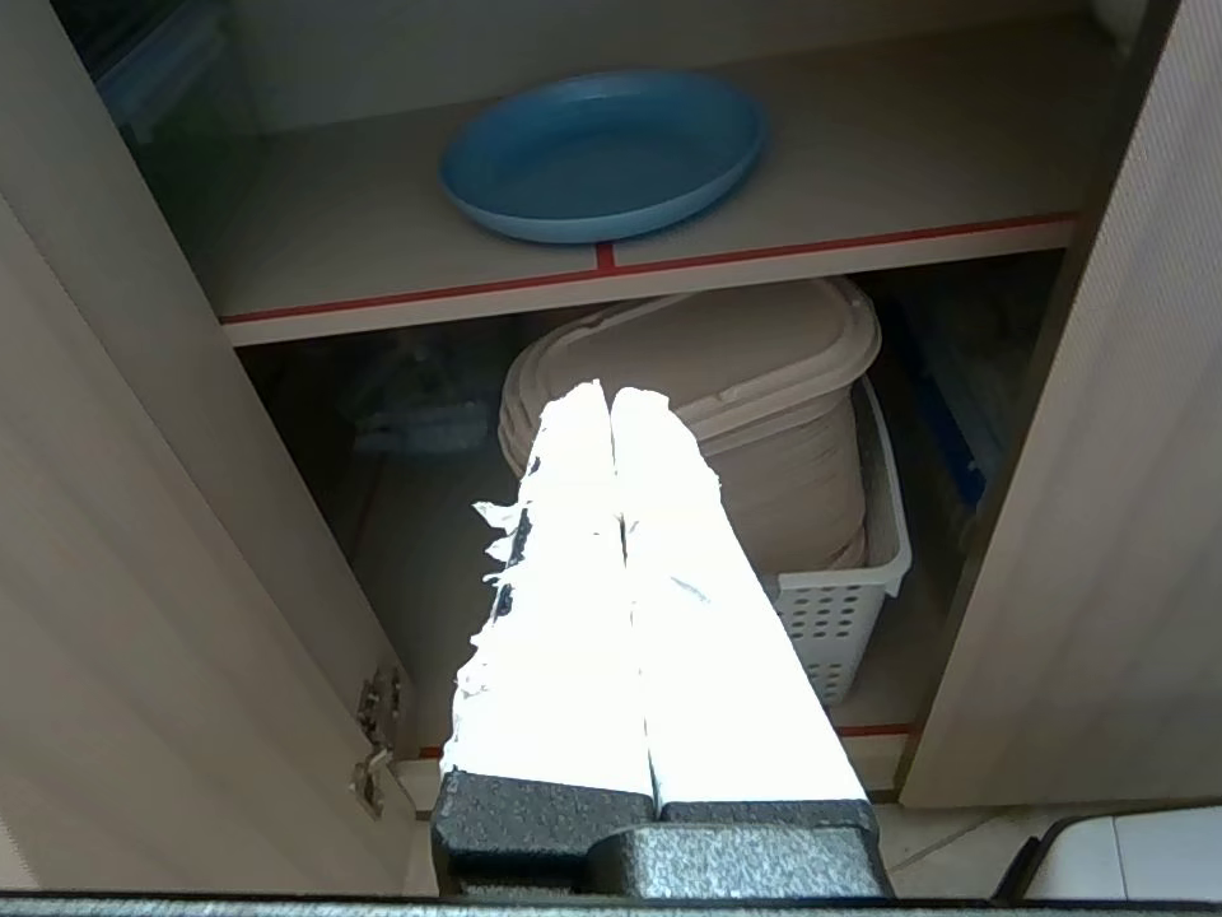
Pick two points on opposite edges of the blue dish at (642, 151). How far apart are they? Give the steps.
True size: about 19.3 cm
Endpoints: (441, 180), (764, 134)
Size in pixels = sqrt((764 - 441)^2 + (180 - 134)^2) = 326 px
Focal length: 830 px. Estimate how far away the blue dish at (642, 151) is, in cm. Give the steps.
Distance from the camera = focal length * true size / size in pixels = 830 * 19.3 / 326 = 49.1 cm
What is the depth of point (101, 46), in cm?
44.4
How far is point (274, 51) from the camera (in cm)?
62.4
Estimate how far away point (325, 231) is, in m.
0.524
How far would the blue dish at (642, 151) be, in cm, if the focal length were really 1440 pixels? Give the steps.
Distance from the camera = focal length * true size / size in pixels = 1440 * 19.3 / 326 = 85.3 cm
